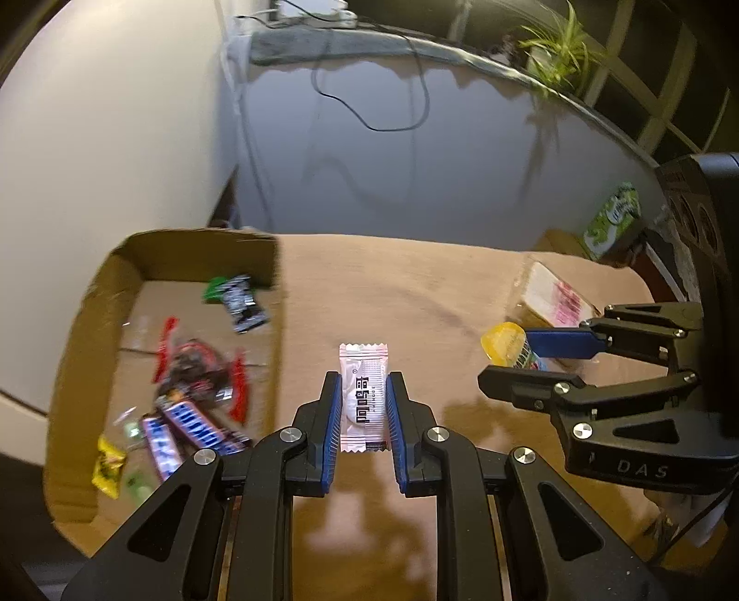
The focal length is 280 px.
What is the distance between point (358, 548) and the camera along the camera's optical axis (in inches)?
5.63

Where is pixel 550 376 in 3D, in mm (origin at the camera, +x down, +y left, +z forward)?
(30, -82, 102)

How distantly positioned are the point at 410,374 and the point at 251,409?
0.413 feet

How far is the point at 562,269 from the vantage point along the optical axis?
12.55 inches

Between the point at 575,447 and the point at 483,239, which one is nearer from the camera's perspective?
the point at 575,447

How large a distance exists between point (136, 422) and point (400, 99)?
0.662 metres

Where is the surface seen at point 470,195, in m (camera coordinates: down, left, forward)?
(-0.309, -0.292, 0.693)

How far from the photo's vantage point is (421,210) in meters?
0.740

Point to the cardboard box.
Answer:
(74, 352)

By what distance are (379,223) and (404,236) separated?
0.307 feet

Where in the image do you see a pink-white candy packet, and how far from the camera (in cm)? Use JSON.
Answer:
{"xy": [364, 396], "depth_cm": 11.8}

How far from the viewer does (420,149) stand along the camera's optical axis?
577 millimetres

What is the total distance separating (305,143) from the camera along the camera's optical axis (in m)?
0.548

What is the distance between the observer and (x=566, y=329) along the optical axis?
132mm

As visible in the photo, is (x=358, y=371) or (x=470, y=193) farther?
(x=470, y=193)

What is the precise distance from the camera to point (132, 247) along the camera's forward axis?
0.621 feet

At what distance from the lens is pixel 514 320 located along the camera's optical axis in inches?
9.98

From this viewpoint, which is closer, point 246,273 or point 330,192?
point 246,273

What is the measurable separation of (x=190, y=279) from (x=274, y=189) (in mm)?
504
